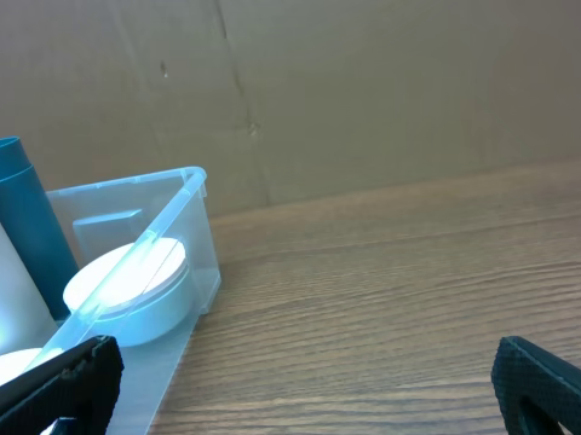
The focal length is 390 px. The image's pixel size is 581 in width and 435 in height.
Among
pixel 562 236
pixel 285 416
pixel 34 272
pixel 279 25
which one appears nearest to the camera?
pixel 285 416

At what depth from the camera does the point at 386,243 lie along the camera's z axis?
0.470 m

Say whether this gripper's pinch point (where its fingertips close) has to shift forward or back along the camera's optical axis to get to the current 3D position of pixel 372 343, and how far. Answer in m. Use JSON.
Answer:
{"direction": "forward", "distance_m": 0.239}

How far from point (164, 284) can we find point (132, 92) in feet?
1.137

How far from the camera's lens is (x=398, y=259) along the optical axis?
0.436m

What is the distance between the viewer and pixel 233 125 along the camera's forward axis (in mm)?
589

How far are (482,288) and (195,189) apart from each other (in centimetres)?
29.4

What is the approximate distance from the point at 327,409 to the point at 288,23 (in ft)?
1.526

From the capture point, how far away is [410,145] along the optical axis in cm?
58.6

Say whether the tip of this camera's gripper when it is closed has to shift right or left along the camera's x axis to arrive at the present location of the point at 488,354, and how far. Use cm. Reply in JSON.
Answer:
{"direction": "right", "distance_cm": 15.1}

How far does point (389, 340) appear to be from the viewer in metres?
0.334

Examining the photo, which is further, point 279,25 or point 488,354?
point 279,25

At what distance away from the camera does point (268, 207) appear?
2.103 ft

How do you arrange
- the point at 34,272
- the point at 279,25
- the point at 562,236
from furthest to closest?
the point at 279,25, the point at 34,272, the point at 562,236

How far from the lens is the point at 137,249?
28.6 centimetres

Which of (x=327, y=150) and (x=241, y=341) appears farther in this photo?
(x=327, y=150)

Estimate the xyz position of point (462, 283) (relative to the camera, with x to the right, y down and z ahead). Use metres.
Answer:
(0.168, 0.064, 0.376)

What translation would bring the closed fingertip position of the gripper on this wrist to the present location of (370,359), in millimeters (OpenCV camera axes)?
(64, 82, 225)

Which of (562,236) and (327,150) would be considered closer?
(562,236)

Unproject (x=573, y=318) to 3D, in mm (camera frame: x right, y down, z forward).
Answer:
(230, 82, 310)

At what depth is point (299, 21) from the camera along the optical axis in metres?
0.519

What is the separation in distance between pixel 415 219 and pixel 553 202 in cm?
16.6

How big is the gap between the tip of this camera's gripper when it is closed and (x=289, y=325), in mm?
291

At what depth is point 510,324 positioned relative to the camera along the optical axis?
0.320 metres

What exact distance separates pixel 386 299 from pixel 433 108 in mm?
318

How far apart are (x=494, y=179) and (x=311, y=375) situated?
0.413m

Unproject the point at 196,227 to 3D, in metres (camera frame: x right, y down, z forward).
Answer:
(-0.100, 0.011, 0.426)
